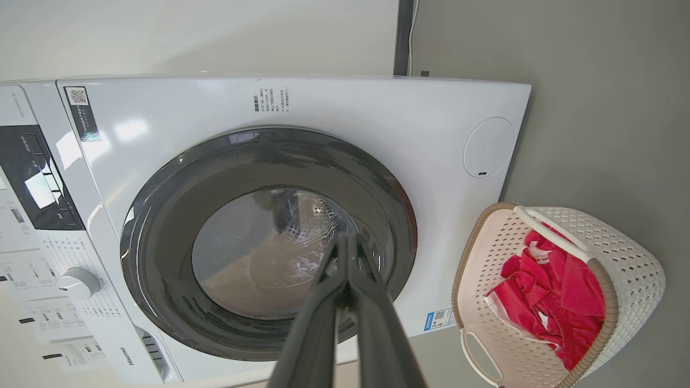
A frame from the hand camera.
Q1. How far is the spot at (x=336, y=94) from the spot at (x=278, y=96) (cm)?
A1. 7.8

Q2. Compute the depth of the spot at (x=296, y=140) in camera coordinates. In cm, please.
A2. 36.8

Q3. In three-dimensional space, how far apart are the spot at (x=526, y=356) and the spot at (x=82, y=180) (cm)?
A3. 71.0

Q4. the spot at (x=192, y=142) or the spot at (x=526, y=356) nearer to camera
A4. spot at (x=192, y=142)

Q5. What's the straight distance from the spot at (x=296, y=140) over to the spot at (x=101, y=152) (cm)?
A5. 24.0

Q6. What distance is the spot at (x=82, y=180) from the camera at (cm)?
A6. 34.1

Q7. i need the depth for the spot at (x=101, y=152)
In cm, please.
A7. 33.9

